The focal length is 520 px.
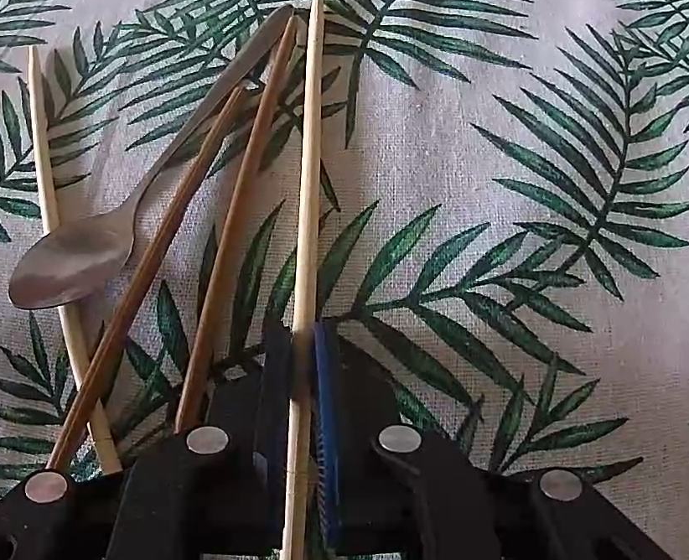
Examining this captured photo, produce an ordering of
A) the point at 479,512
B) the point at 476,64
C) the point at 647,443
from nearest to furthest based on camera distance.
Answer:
the point at 479,512, the point at 647,443, the point at 476,64

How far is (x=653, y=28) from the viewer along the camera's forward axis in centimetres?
17.5

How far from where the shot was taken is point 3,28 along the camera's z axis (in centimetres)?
18.8

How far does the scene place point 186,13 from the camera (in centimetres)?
18.1

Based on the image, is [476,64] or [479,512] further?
[476,64]

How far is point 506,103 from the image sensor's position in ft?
0.522

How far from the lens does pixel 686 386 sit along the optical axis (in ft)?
0.404

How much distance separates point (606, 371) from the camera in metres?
0.126

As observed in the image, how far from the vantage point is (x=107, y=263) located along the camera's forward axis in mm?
138

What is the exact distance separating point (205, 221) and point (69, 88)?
8.9 centimetres

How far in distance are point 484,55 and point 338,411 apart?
13.7cm

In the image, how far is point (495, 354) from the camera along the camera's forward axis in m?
0.130

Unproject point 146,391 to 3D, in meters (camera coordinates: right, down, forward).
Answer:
(-0.052, 0.031, 0.128)

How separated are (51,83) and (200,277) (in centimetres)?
11.2

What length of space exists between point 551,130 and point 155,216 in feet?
0.423

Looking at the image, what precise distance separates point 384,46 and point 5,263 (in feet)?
0.495

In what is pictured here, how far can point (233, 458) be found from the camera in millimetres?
81

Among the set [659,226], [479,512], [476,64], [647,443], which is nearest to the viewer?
[479,512]

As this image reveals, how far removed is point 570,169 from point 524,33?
64 millimetres

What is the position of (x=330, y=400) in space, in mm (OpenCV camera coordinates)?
(-2, 23, 96)

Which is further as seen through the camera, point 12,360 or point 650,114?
point 650,114

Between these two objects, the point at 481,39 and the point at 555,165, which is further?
the point at 481,39

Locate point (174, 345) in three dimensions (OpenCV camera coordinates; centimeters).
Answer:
(-4.5, 1.8, 13.3)
